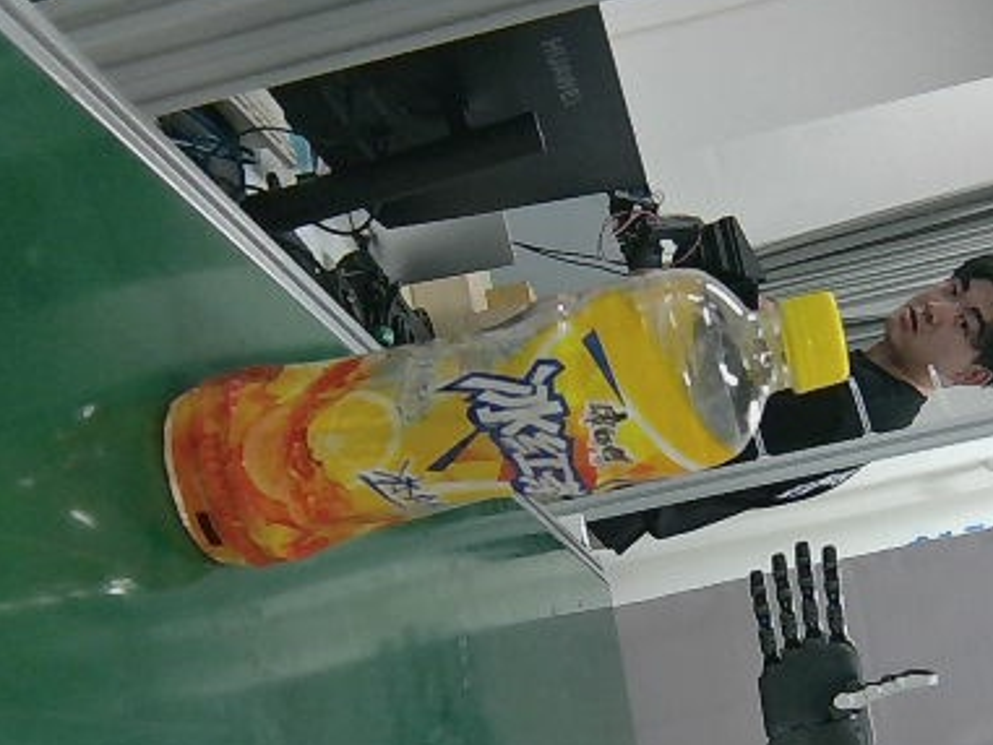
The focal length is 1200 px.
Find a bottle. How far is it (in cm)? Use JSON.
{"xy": [624, 384], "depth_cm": 35.3}
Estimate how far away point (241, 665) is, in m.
0.401
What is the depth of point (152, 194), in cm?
40.4
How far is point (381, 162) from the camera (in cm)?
112.3
